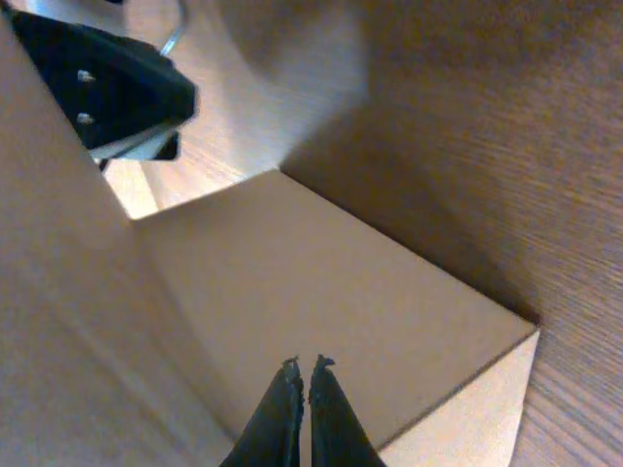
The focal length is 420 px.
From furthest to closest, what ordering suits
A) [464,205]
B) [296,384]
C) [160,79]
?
[160,79] > [464,205] > [296,384]

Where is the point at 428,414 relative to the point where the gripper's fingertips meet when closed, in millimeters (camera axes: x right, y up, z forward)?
(35, -17, 24)

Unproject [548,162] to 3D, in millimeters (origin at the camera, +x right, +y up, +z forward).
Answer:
(67, 20, 120)

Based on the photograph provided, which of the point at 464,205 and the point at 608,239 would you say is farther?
the point at 464,205

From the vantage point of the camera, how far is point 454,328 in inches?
5.73

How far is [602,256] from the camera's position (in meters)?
0.12

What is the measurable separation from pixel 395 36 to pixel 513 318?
10.8 cm

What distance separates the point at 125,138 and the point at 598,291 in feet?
0.69

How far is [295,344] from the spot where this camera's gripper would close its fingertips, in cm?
4.9

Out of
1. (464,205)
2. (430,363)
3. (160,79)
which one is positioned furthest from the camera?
(160,79)

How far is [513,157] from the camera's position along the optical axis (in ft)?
0.42

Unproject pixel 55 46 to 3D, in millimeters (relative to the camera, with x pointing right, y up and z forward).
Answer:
(-129, 94, 208)

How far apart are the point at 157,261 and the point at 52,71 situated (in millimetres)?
117

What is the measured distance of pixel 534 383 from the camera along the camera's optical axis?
0.527ft

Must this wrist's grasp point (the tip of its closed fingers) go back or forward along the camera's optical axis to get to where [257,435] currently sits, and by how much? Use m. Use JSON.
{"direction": "back", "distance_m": 0.032}

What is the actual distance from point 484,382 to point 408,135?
0.09m

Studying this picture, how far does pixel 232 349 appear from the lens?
0.14 metres

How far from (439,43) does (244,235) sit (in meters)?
0.12

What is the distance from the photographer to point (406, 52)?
147mm

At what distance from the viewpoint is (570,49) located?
0.10 m

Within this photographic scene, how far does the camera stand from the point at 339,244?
0.643ft

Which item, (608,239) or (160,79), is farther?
(160,79)

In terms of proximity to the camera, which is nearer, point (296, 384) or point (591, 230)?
point (296, 384)

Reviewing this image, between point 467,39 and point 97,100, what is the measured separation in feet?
0.60

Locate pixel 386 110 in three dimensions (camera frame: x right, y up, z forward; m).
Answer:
(0.030, 0.049, 0.169)

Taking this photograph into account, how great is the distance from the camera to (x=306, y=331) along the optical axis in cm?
14.8

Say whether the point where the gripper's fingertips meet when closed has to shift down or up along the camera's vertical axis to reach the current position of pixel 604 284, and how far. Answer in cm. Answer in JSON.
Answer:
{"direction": "up", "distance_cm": 2.0}
